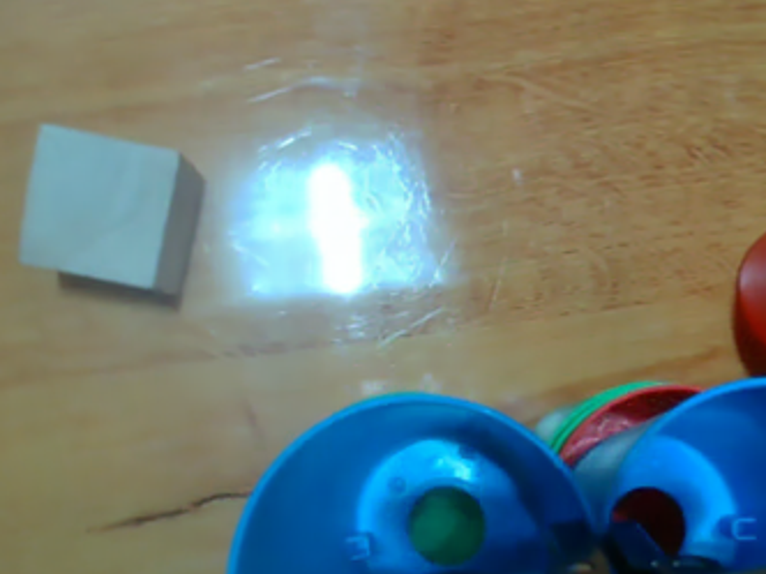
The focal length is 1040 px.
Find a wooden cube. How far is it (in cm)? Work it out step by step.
Position in the image: (111, 217)
Endpoints: (28, 193), (196, 227)
Apparent size = sqrt((196 - 28)**2 + (227 - 193)**2) = 171 px
Physical size ~ 6.0 cm
Distance = focal length * physical size / apparent size = 1040 * 6.0 / 171 = 36.5 cm
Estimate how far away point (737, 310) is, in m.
0.415
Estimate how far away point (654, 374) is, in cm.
41.3
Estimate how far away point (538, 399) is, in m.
0.410
